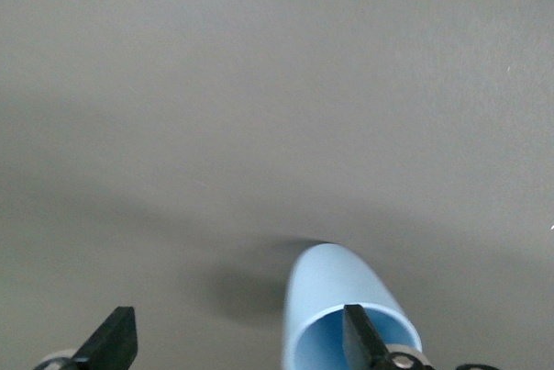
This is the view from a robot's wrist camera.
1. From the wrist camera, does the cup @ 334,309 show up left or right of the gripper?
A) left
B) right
B
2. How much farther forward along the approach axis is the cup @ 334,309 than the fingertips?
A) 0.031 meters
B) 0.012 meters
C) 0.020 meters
A
